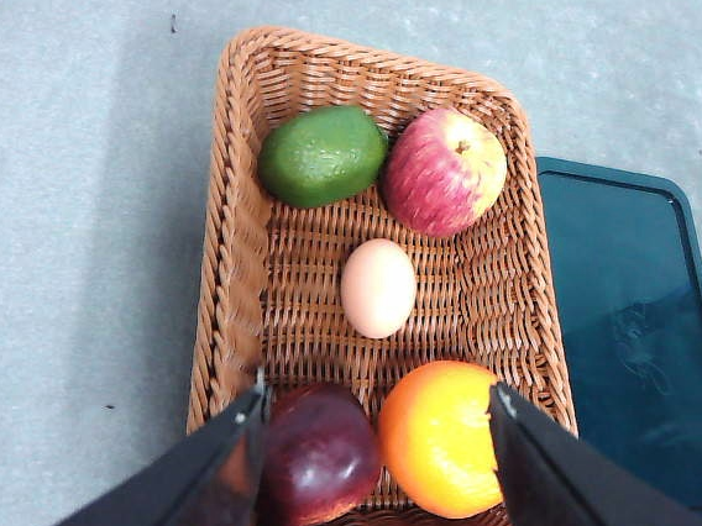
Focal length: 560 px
What's the camera's distance to the spot at (267, 56)?
=> 0.333 meters
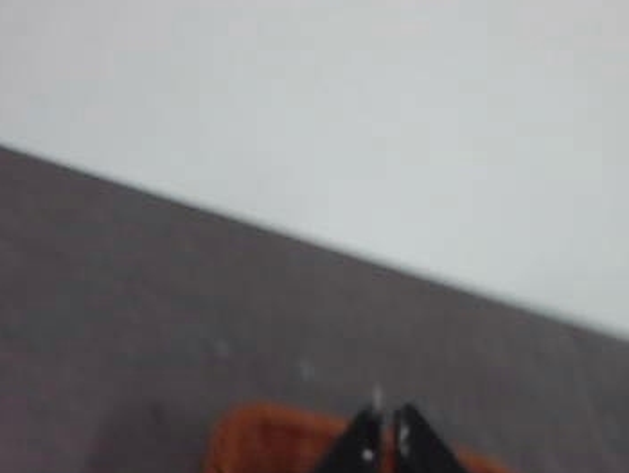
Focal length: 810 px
What's the camera's distance to the spot at (169, 105)?
=> 0.733 meters
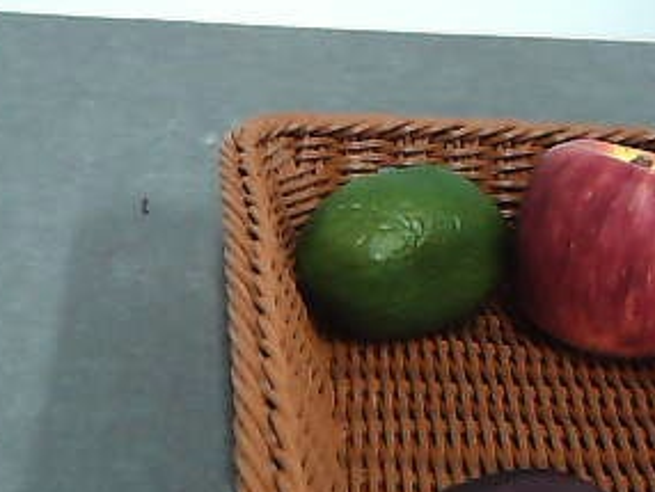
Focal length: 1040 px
What's the camera's distance to the spot at (353, 488)?
=> 0.298 meters
